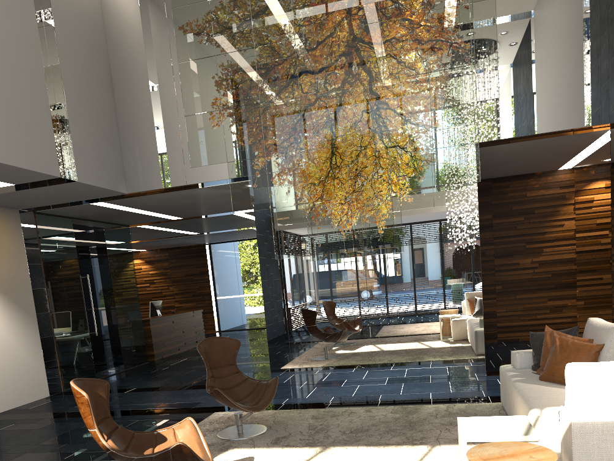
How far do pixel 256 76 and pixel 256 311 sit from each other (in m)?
11.2

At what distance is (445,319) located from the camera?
6507 mm

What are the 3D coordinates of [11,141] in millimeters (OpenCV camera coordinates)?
(-2965, -859, 5653)

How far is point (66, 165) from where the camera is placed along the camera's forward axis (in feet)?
21.1

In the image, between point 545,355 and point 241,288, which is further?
point 241,288

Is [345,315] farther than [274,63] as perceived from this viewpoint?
Yes

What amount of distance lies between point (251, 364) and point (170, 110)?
13.9ft

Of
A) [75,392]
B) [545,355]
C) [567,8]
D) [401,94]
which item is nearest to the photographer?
[75,392]

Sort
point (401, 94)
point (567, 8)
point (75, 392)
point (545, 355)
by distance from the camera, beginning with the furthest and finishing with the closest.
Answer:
point (567, 8)
point (401, 94)
point (545, 355)
point (75, 392)

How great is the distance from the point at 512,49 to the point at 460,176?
1.85 m

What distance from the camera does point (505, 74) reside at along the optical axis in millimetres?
6586

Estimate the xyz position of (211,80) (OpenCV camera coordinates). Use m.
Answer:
(-1.06, -1.61, 6.40)

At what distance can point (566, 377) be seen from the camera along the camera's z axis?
2.50m

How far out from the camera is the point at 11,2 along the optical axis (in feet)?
20.0

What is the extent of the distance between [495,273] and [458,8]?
4730 mm

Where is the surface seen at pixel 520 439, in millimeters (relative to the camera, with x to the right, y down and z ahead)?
(1151, 1098, 2647)

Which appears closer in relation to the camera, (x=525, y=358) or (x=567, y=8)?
(x=525, y=358)

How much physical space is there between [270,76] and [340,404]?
365 centimetres

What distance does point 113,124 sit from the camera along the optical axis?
7.57m

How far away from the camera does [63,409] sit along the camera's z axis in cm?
665

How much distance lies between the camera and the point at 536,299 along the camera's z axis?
9.01 m

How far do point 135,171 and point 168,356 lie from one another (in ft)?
17.0

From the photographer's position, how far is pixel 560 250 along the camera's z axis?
8984 millimetres
